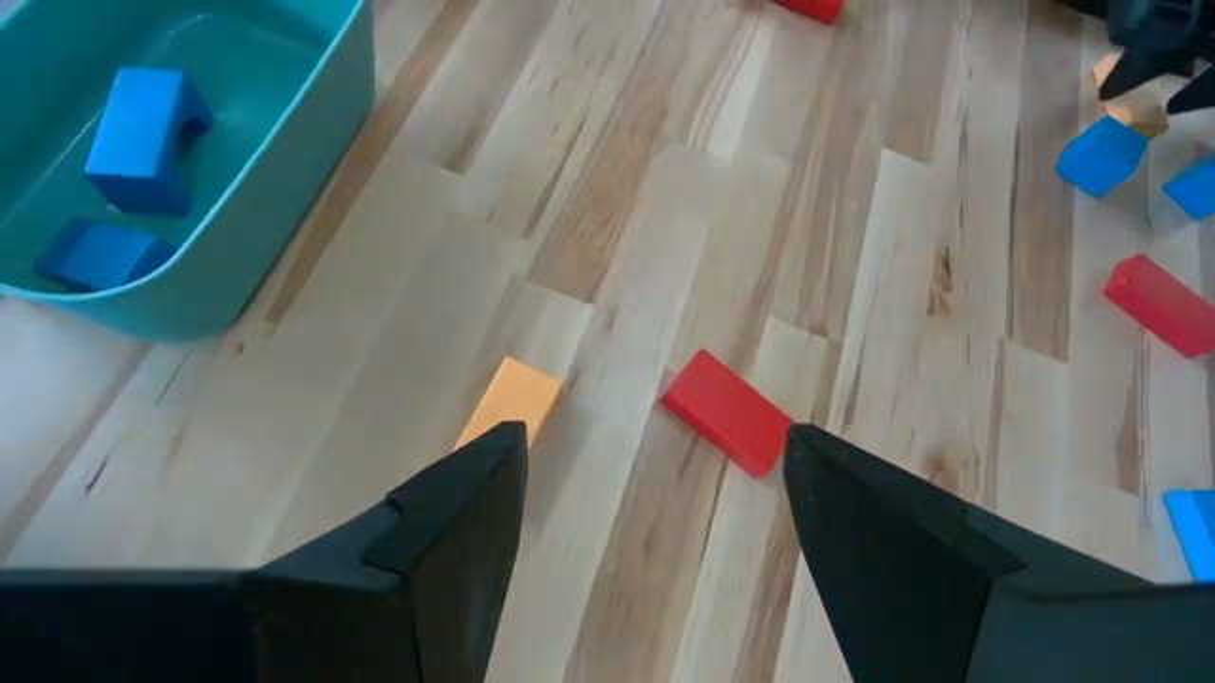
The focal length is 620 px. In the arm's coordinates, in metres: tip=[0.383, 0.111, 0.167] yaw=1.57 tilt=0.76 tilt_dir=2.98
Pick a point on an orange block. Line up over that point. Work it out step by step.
Orange block: pixel (521, 395)
Going straight down, the gripper lands at: (580, 543)
Gap right in the picture ≈ -0.029 m
Gap up in the picture ≈ 0.061 m
Picture right, in the arm's axes = (cos(yaw), sin(yaw)) = (cos(1.57), sin(1.57)) = (0.001, 1.000)
Picture up, in the arm's axes = (-sin(yaw), cos(yaw)) = (-1.000, 0.001)
Move = gap right × picture right + gap up × picture up = -0.029 × (0.001, 1.000) + 0.061 × (-1.000, 0.001) = (-0.061, -0.029) m
New position = tip + move = (0.383, 0.111) + (-0.061, -0.029) = (0.322, 0.082) m
Distance to move = √((-0.061)² + (-0.029)²) = 0.068 m
Lined up before the move (within 0.02 m)? 0.068 ≥ 0.02, so no
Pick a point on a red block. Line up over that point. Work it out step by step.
Red block: pixel (710, 397)
Going straight down, the gripper lands at: (580, 543)
Gap right in the picture ≈ 0.059 m
Gap up in the picture ≈ 0.064 m
Picture right, in the arm's axes = (cos(yaw), sin(yaw)) = (cos(1.57), sin(1.57)) = (0.001, 1.000)
Picture up, in the arm's axes = (-sin(yaw), cos(yaw)) = (-1.000, 0.001)
Move = gap right × picture right + gap up × picture up = 0.059 × (0.001, 1.000) + 0.064 × (-1.000, 0.001) = (-0.064, 0.059) m
New position = tip + move = (0.383, 0.111) + (-0.064, 0.059) = (0.319, 0.170) m
Distance to move = √((-0.064)² + 0.059²) = 0.087 m
Lined up before the move (within 0.02 m)? 0.087 ≥ 0.02, so no
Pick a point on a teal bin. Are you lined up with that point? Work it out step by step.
Teal bin: pixel (276, 55)
Going straight down, the gripper lands at: (580, 543)
Gap right in the picture ≈ -0.169 m
Gap up in the picture ≈ 0.247 m
Picture right, in the arm's axes = (cos(yaw), sin(yaw)) = (cos(1.57), sin(1.57)) = (0.001, 1.000)
Picture up, in the arm's axes = (-sin(yaw), cos(yaw)) = (-1.000, 0.001)
Move = gap right × picture right + gap up × picture up = -0.169 × (0.001, 1.000) + 0.247 × (-1.000, 0.001) = (-0.247, -0.169) m
New position = tip + move = (0.383, 0.111) + (-0.247, -0.169) = (0.136, -0.058) m
Distance to move = √((-0.247)² + (-0.169)²) = 0.299 m
Lined up (within 0.02 m)? 0.299 ≥ 0.02, so no
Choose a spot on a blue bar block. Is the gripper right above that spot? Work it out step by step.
Blue bar block: pixel (158, 112)
Going straight down, the gripper lands at: (580, 543)
Gap right in the picture ≈ -0.197 m
Gap up in the picture ≈ 0.178 m
Picture right, in the arm's axes = (cos(yaw), sin(yaw)) = (cos(1.57), sin(1.57)) = (0.001, 1.000)
Picture up, in the arm's axes = (-sin(yaw), cos(yaw)) = (-1.000, 0.001)
Move = gap right × picture right + gap up × picture up = -0.197 × (0.001, 1.000) + 0.178 × (-1.000, 0.001) = (-0.178, -0.197) m
New position = tip + move = (0.383, 0.111) + (-0.178, -0.197) = (0.205, -0.086) m
Distance to move = √((-0.178)² + (-0.197)²) = 0.266 m
Lined up (within 0.02 m)? 0.266 ≥ 0.02, so no
